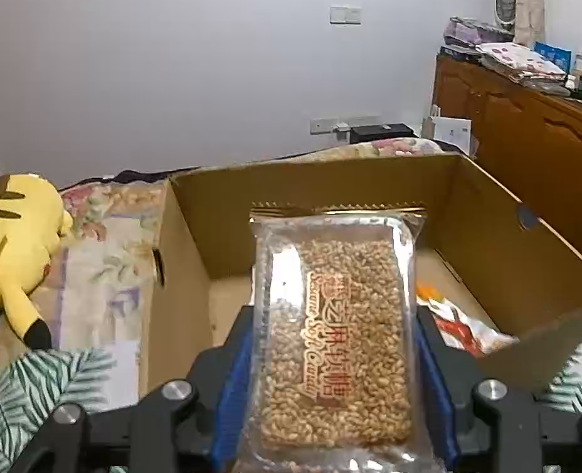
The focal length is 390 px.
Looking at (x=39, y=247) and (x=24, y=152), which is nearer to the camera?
(x=39, y=247)

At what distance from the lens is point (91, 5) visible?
135.3cm

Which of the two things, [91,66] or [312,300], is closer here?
[312,300]

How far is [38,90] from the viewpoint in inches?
58.78

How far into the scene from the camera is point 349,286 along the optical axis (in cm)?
11.7

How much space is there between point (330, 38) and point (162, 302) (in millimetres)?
1896

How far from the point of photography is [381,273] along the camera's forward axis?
11.9 centimetres

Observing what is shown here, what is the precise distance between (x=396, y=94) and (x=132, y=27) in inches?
58.83

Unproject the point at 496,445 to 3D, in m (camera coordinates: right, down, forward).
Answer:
(0.038, 0.041, 0.058)

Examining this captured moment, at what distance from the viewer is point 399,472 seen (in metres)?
0.085

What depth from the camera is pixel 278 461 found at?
0.089m

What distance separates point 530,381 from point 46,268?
0.920 meters

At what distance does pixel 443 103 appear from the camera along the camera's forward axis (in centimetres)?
203.3

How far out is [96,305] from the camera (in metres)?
0.732

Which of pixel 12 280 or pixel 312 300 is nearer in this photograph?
pixel 312 300

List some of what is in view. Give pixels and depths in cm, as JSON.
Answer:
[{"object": "open brown cardboard box", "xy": [536, 258], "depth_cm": 28.5}, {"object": "tan puffed-grain bar", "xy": [337, 340], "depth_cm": 10.7}]

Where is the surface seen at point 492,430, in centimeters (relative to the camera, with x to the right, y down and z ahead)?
(4.0, 4.1, 6.5)

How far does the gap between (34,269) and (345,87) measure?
5.798ft
